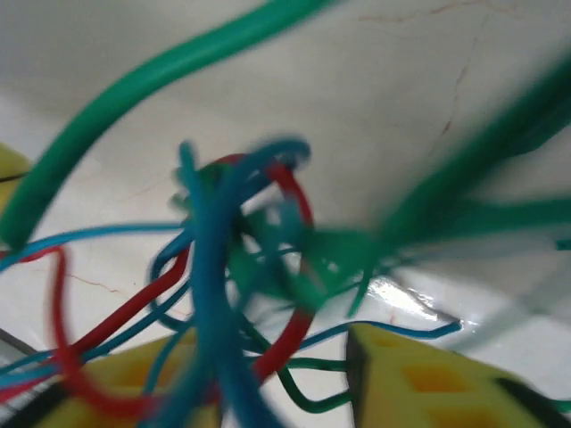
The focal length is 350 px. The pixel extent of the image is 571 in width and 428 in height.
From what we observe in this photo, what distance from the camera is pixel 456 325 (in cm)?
12.5

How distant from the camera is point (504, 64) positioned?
0.331 feet

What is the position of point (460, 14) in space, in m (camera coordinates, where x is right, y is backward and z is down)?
(0.052, -0.101, -0.058)

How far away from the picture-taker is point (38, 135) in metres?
0.168

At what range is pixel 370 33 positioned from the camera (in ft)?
0.362

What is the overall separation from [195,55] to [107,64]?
0.144 feet

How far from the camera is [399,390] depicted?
0.060 metres

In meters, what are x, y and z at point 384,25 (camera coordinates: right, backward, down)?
(0.032, -0.108, -0.059)

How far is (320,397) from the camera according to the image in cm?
15.5

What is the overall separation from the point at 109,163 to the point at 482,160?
150 millimetres

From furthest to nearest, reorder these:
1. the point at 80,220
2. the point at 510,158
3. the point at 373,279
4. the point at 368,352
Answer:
the point at 80,220 > the point at 373,279 > the point at 510,158 > the point at 368,352

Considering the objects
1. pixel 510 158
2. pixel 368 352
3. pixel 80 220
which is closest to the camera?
pixel 368 352

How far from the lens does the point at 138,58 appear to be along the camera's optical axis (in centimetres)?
14.0

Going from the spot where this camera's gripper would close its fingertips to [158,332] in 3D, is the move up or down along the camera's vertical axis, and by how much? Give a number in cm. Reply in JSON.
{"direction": "down", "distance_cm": 2.7}

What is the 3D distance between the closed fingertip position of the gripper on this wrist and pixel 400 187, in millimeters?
63

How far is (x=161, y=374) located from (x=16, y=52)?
17.0cm

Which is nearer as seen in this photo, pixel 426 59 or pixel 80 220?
pixel 426 59

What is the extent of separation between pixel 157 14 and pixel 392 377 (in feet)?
0.469

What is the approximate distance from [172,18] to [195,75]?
2.2 centimetres

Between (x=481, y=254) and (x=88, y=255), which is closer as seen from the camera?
(x=481, y=254)

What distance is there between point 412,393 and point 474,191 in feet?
0.250

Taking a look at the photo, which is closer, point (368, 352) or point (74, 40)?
point (368, 352)

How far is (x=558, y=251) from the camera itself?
10.9 cm

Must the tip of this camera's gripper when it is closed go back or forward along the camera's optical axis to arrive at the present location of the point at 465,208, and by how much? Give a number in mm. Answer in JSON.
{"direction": "forward", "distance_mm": 20}

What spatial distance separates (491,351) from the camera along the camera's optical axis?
124mm

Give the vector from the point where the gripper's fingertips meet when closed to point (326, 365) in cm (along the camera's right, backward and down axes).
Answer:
(1.6, -5.3, 3.0)

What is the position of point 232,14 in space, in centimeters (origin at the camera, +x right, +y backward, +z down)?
(-1.8, -12.3, -7.0)
